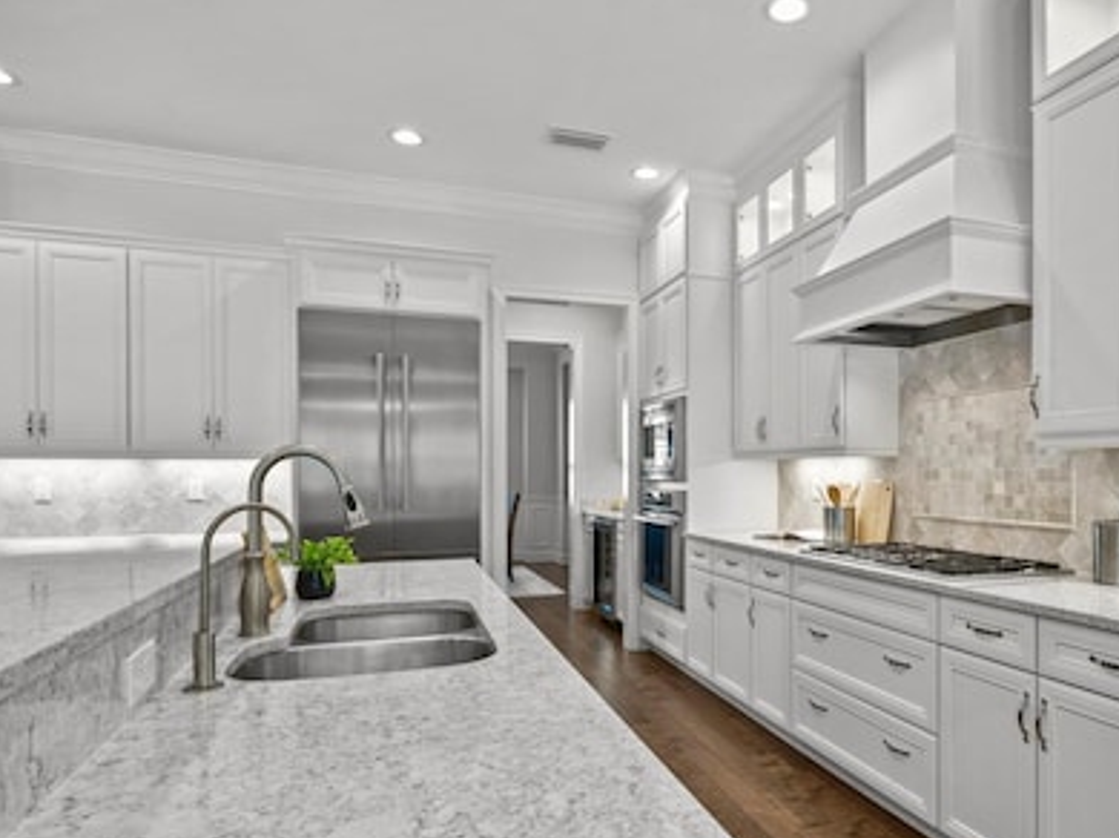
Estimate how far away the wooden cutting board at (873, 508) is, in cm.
375.6
